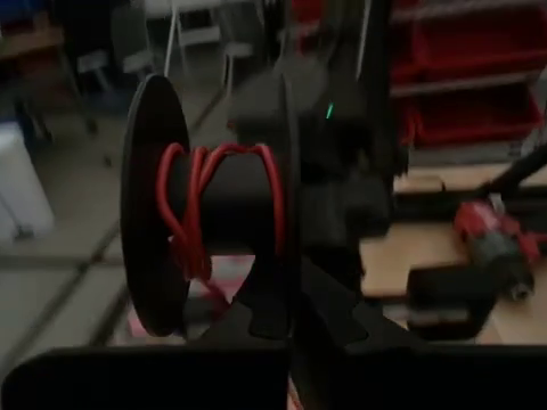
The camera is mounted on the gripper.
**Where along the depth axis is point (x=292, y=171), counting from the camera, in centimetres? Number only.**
9.5

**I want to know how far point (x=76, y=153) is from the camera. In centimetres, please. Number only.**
351.1

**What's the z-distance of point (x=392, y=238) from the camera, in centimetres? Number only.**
59.0

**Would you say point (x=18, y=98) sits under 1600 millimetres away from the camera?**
no

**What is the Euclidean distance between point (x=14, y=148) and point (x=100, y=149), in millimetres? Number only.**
1463

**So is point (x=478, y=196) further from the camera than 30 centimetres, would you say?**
yes

